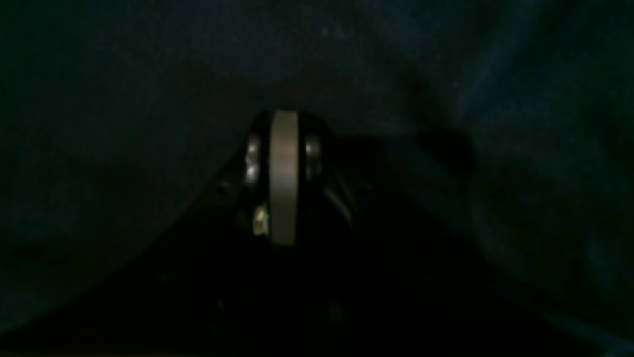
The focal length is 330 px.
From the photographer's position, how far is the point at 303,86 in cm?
10.6

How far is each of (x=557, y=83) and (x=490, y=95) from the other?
0.059 ft

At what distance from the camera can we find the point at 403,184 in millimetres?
105

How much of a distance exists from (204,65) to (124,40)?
0.030 metres

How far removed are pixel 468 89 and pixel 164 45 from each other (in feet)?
0.323

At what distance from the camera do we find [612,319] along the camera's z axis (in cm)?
10.7

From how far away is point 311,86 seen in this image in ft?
0.346

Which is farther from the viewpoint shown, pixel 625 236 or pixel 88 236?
pixel 88 236

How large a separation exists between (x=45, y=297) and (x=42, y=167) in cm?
5.6

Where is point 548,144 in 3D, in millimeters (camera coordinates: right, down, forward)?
(69, -10, 104)

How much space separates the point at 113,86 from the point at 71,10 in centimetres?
2.9

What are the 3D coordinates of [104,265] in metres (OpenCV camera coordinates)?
(-0.088, 0.036, 0.132)

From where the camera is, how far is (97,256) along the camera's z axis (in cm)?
13.1

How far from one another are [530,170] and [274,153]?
0.246 feet

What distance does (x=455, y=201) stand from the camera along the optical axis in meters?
0.105

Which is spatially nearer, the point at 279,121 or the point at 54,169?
the point at 279,121

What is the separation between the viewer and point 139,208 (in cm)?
12.3

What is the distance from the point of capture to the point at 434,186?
0.343 ft

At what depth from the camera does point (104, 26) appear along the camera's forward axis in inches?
4.19

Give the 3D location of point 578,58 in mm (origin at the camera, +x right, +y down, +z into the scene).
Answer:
(74, -34, 98)
